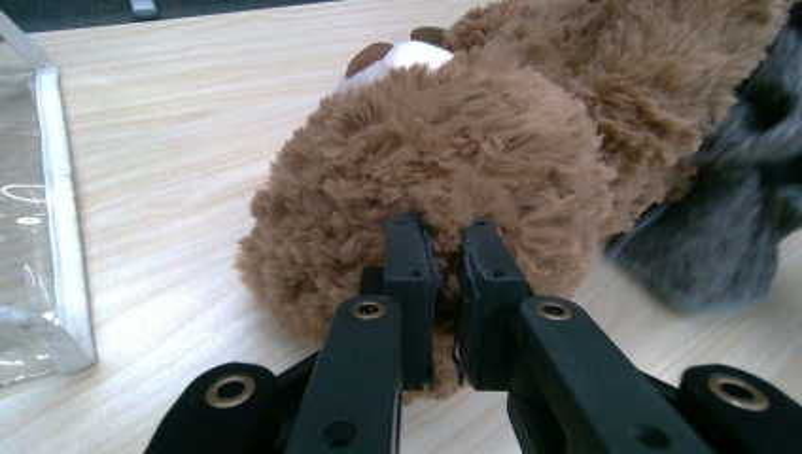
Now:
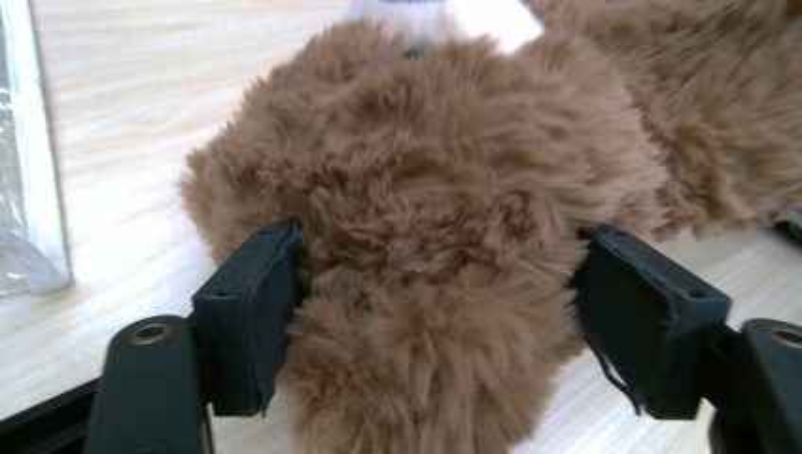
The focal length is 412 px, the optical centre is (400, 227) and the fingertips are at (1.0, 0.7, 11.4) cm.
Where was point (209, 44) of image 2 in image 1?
[219, 129]
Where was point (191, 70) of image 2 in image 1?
[204, 155]
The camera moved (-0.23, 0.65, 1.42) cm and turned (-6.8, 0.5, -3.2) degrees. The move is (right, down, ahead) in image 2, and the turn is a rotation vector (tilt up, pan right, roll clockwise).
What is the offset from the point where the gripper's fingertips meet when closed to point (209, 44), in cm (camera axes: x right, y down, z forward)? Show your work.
Match in image 1: (219, 129)
Lens distortion: small, but the parallax is too slight for a reliable depth
Estimated depth ≈ 22.7 cm
Right of the camera ≈ -10.7 cm
Down from the camera ≈ -10.2 cm
Offset = (right, down, depth) − fingertips = (-10.7, -10.2, 22.7) − (1.0, 0.7, 11.4) = (-11.7, -10.9, 11.3) cm
Between the fingers? no
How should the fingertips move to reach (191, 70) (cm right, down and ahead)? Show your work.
Match in image 1: (204, 155)
Lens distortion: small
Without the rotation = (204, 155) rotated by (6.8, -0.5, 3.2) degrees = (199, 91)
Shift in y = 91 − 70 = 21 px
Pixels from centre = 91 − 227 = -136 px
Depth = (focal length × move down − pixels from centre × move ahead) / shift = (412 × 0.65 − (-136) × 1.42) / 21 = (267.8 − (-193.12)) / 21 = 460.92 / 21 = 21.9 cm
Right of the camera = (x − centre x) × depth / focal length = (191 − 400) × 21.9 / 412 = -11.1 cm
Down from the camera = (y − centre y) × depth / focal length = (70 − 227) × 21.9 / 412 = -8.3 cm
Offset = (right, down, depth) − fingertips = (-11.1, -8.3, 21.9) − (1.0, 0.7, 11.4) = (-12.1, -9.0, 10.5) cm
Between the fingers? no
